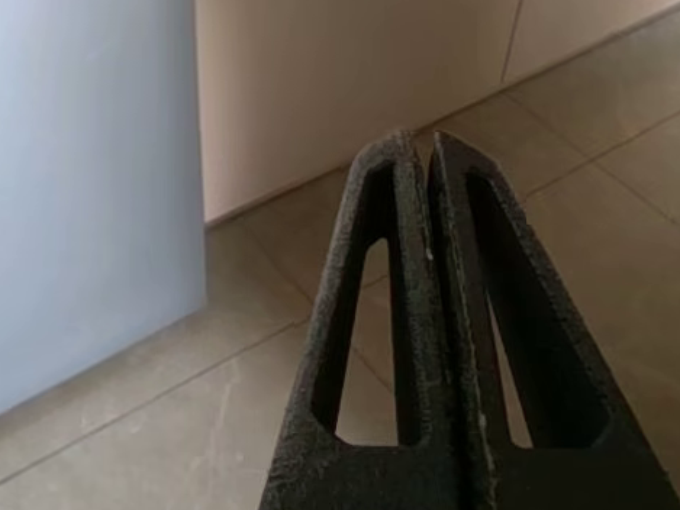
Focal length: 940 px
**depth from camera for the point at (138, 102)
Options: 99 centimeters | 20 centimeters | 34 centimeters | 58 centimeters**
99 centimeters

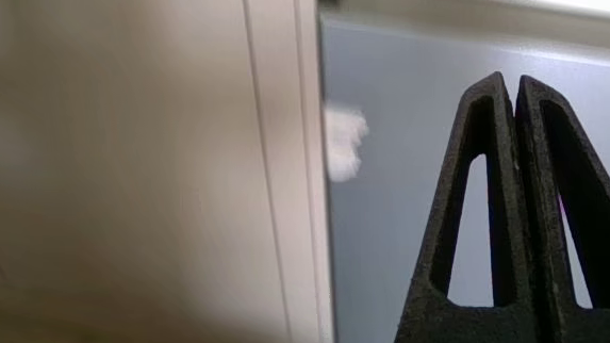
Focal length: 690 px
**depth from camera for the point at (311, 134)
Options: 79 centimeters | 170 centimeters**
79 centimeters

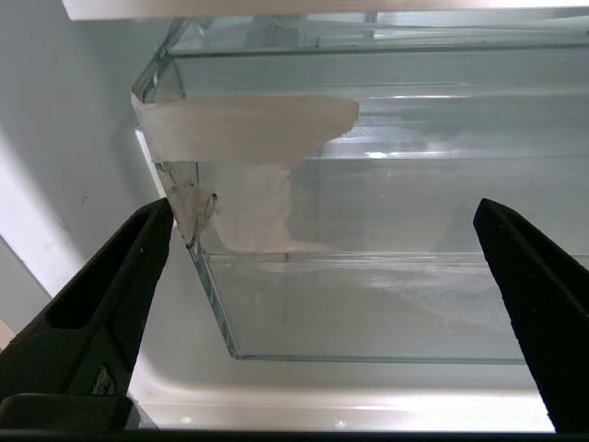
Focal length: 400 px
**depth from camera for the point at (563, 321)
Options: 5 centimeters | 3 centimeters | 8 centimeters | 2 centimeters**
8 centimeters

